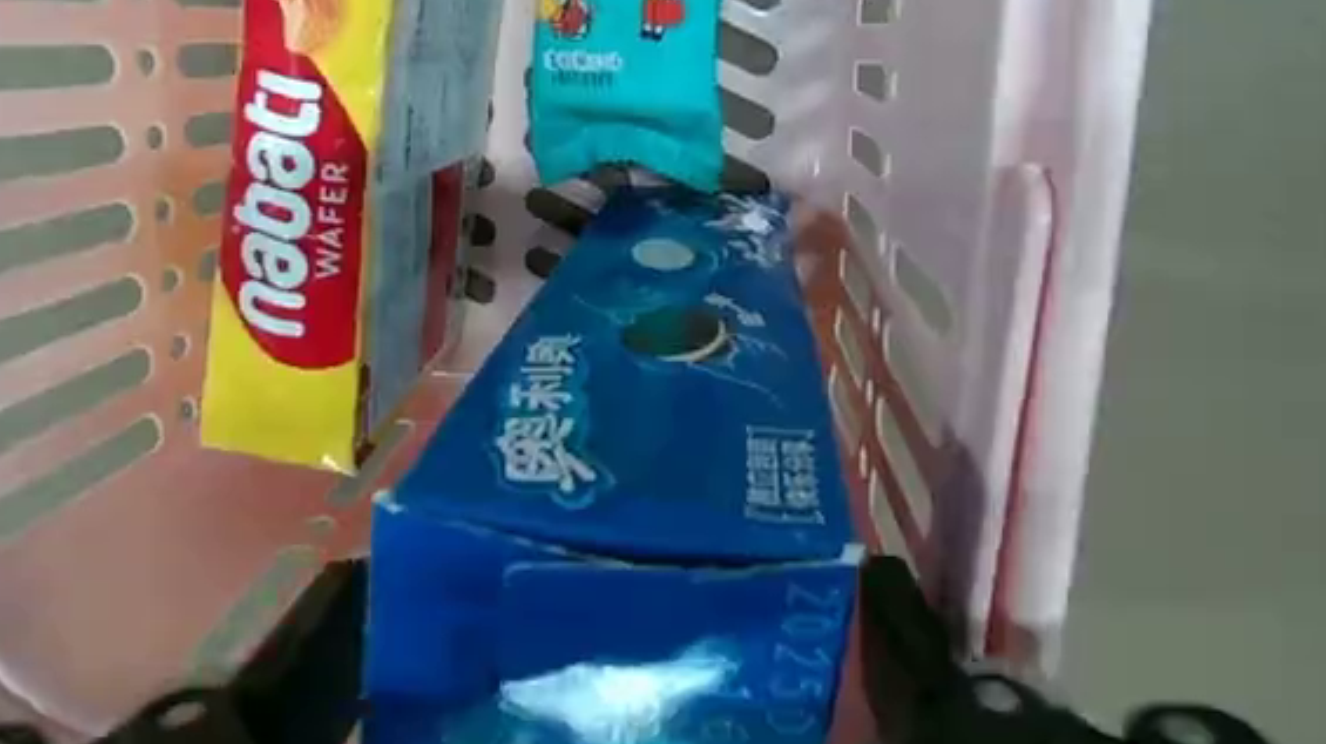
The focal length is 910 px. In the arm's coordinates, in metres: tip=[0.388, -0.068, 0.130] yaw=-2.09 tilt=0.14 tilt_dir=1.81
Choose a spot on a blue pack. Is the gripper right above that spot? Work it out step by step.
Blue pack: at (599, 695)
Where the gripper would land: (624, 571)
Offset right in the image ≈ 0.005 m, ignoring height (the point only appears left of the landing spot because of the viewpoint)
Offset up in the image ≈ 0.016 m, ignoring height (the point only appears below the landing spot because of the viewpoint)
Image right, in the arm's axes = (cos(yaw), sin(yaw)) = (cos(-2.09), sin(-2.09)) = (-0.496, -0.868)
Image up, in the arm's axes = (-sin(yaw), cos(yaw)) = (0.868, -0.496)
Move = offset right * image right + offset up * image up = 0.005 * (-0.496, -0.868) + 0.016 * (0.868, -0.496) = (0.011, -0.012) m
Goal = tip + move = (0.388, -0.068) + (0.011, -0.012) = (0.399, -0.080) m
Length of the move = sqrt(0.011^2 + (-0.012)^2) = 0.016 m
Lined up (within 0.02 m)? 0.016 < 0.02, so yes
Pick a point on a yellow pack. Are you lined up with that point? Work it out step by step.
Yellow pack: at (299, 191)
Where the gripper would land: (624, 571)
Offset right in the image ≈ -0.069 m
Offset up in the image ≈ 0.062 m
Image right, in the arm's axes = (cos(yaw), sin(yaw)) = (cos(-2.09), sin(-2.09)) = (-0.496, -0.868)
Image up, in the arm's axes = (-sin(yaw), cos(yaw)) = (0.868, -0.496)
Move = offset right * image right + offset up * image up = -0.069 * (-0.496, -0.868) + 0.062 * (0.868, -0.496) = (0.088, 0.029) m
Goal = tip + move = (0.388, -0.068) + (0.088, 0.029) = (0.476, -0.039) m
Length of the move = sqrt(0.088^2 + 0.029^2) = 0.093 m
Lined up (within 0.02 m)? 0.093 >= 0.02, so no
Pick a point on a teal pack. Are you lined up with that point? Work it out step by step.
Teal pack: at (632, 36)
Where the gripper would land: (624, 571)
Offset right in the image ≈ -0.011 m
Offset up in the image ≈ 0.092 m
Image right, in the arm's axes = (cos(yaw), sin(yaw)) = (cos(-2.09), sin(-2.09)) = (-0.496, -0.868)
Image up, in the arm's axes = (-sin(yaw), cos(yaw)) = (0.868, -0.496)
Move = offset right * image right + offset up * image up = -0.011 * (-0.496, -0.868) + 0.092 * (0.868, -0.496) = (0.085, -0.036) m
Goal = tip + move = (0.388, -0.068) + (0.085, -0.036) = (0.473, -0.104) m
Length of the move = sqrt(0.085^2 + (-0.036)^2) = 0.092 m
Lined up (within 0.02 m)? 0.092 >= 0.02, so no
